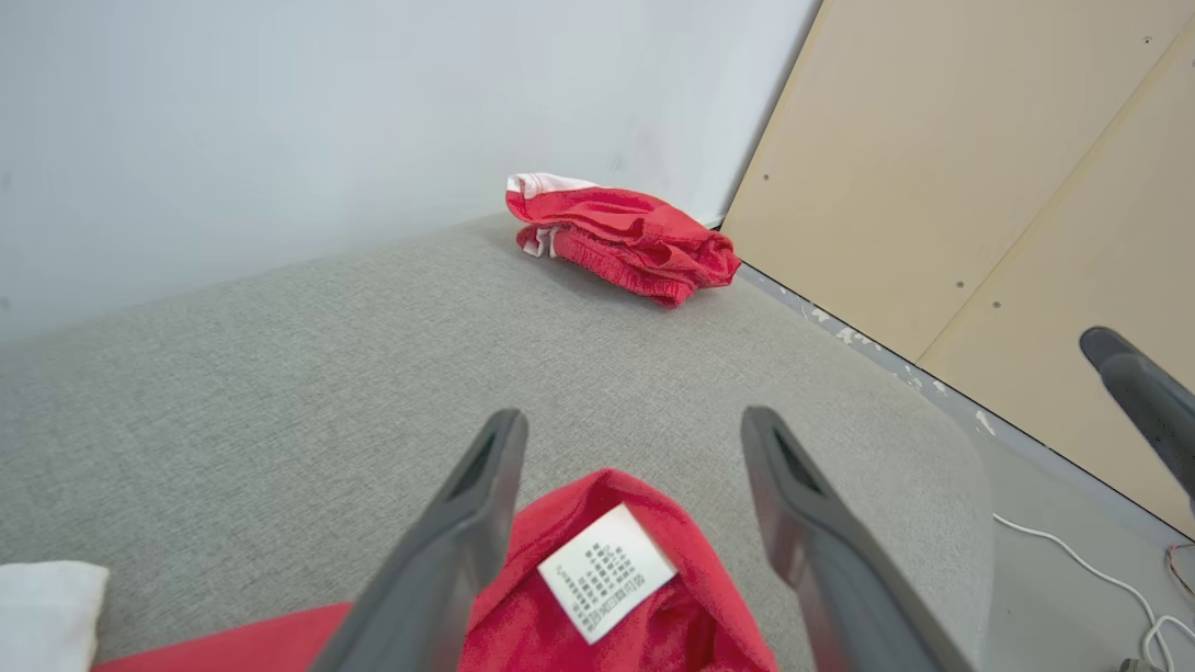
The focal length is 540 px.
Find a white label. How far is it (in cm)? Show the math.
Position in the image: (604, 570)
Edges: (561, 608), (650, 536)
Size in pixels = √((650 − 561)² + (608 − 536)²) = 114 px
True size ≈ 2.9 cm
Depth = focal length × true size ÷ size in pixels = 540 × 2.9 ÷ 114 = 13.7 cm
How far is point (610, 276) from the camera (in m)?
0.394
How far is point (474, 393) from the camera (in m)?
0.292
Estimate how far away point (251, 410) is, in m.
0.245
